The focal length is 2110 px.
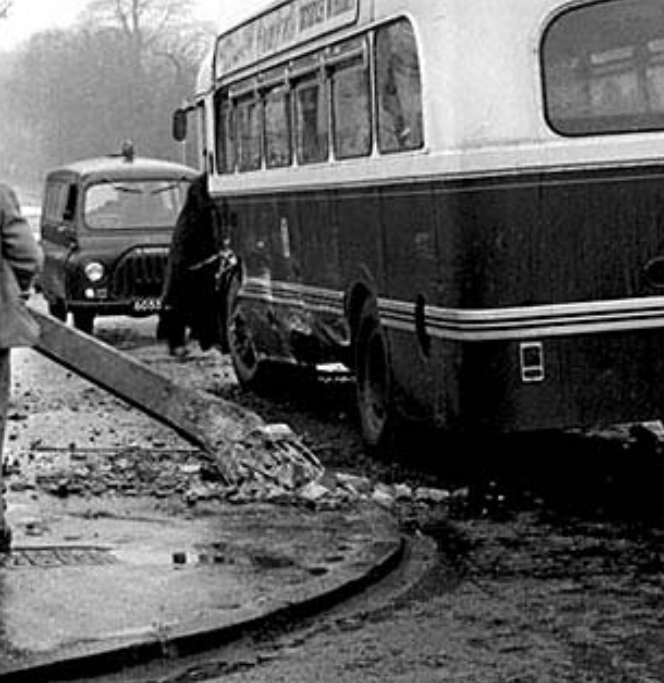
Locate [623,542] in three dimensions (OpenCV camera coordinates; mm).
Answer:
(1287, 890, 9393)

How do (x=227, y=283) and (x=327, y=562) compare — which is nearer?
(x=327, y=562)

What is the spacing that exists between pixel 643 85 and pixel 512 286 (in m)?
1.20

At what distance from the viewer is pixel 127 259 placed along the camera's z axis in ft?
82.4

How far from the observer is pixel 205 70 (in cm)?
1847

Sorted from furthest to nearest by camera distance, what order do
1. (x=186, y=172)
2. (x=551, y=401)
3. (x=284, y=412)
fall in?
(x=186, y=172) > (x=284, y=412) > (x=551, y=401)

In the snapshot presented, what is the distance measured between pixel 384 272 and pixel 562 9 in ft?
7.12

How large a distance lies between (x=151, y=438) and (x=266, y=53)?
365cm

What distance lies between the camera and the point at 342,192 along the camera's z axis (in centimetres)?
1305

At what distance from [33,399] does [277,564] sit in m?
7.99

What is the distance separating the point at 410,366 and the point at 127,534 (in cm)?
248

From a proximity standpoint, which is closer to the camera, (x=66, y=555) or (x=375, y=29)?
(x=66, y=555)

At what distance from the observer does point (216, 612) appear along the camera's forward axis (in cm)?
764

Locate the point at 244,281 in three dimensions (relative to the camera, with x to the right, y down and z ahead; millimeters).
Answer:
(-697, -479, 16840)

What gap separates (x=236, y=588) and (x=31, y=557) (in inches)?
43.7

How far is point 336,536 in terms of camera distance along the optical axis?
9.33 m

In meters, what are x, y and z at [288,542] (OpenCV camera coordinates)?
(-0.19, 0.88, 9.19)

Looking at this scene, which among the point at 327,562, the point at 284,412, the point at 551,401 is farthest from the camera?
the point at 284,412

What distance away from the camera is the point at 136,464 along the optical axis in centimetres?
1193

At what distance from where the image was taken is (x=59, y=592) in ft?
26.3

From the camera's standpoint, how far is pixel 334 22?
13.1 m

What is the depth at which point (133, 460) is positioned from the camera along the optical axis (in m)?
12.1
